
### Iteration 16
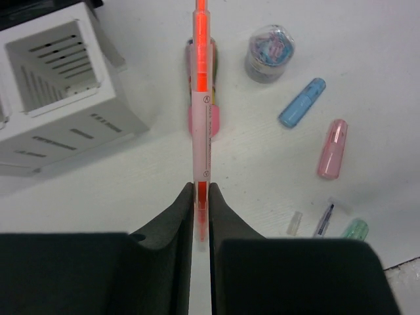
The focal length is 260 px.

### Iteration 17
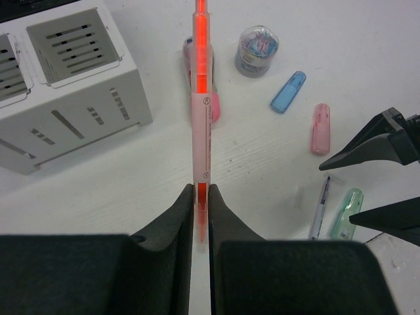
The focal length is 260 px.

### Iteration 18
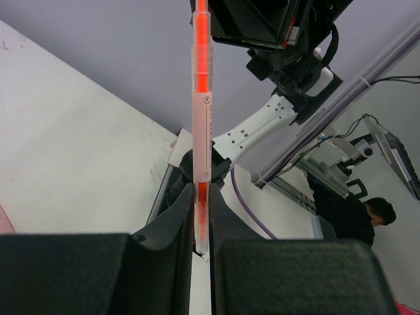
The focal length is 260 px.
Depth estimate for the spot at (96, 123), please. 22.3 in
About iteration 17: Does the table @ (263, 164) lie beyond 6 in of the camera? yes
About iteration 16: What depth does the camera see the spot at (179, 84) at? 14.7 in
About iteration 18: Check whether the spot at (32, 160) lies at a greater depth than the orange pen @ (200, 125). yes
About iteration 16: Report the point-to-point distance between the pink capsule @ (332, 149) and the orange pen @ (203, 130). 11.0 in
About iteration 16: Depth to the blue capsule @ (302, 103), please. 13.9 in
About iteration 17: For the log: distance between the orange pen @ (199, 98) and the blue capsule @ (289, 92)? 12.5 in
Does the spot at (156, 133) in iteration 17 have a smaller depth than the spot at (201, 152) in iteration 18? no
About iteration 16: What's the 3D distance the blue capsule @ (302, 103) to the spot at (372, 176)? 5.6 in
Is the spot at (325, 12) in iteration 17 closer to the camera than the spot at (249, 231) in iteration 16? no
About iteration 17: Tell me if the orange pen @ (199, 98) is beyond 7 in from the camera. no
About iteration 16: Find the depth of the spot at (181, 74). 14.8 in
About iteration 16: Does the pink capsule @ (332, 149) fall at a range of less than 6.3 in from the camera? no
